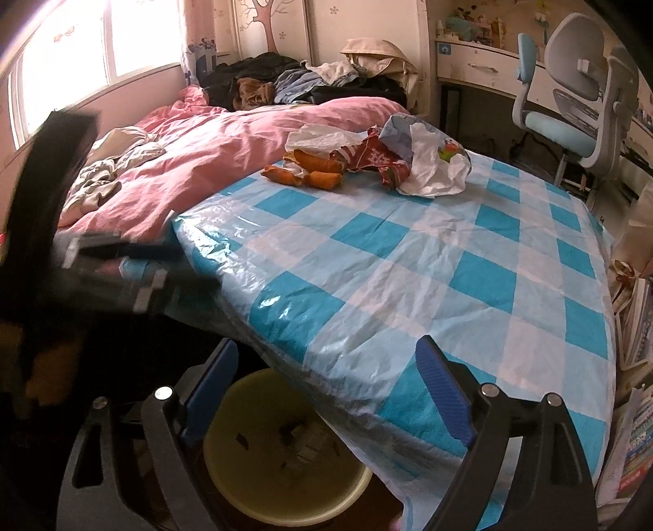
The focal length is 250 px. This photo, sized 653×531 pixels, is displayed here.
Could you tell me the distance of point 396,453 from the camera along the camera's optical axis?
129 mm

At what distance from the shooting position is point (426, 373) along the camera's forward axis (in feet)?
0.315

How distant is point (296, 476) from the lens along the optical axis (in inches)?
14.23

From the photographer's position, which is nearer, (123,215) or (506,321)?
(506,321)

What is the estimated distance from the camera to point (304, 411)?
0.444 metres

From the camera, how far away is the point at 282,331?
16.3 cm

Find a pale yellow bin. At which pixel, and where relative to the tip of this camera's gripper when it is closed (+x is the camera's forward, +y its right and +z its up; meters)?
(285, 469), offset (0.240, -0.080, -0.335)

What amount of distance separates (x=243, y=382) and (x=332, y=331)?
219mm

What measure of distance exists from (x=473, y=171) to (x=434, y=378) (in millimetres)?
380

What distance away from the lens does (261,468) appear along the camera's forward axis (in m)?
0.349

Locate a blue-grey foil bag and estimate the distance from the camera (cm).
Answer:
(398,130), 27.4 cm

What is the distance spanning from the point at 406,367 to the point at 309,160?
271 mm

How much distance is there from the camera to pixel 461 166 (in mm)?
253

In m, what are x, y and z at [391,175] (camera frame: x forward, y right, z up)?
(0.275, 0.077, 0.118)

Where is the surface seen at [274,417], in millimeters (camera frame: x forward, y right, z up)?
(414, -99, -271)

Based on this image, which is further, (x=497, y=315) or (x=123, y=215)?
(x=123, y=215)

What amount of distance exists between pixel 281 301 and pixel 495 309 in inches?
6.22

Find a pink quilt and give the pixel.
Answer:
(229,135)

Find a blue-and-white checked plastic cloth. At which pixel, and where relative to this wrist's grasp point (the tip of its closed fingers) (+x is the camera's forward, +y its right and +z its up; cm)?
(408, 266), offset (6.6, 6.5, 4.3)

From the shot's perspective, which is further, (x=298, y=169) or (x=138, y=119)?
(x=138, y=119)

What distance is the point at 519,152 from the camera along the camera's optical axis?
3.195ft

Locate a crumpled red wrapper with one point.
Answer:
(379,161)
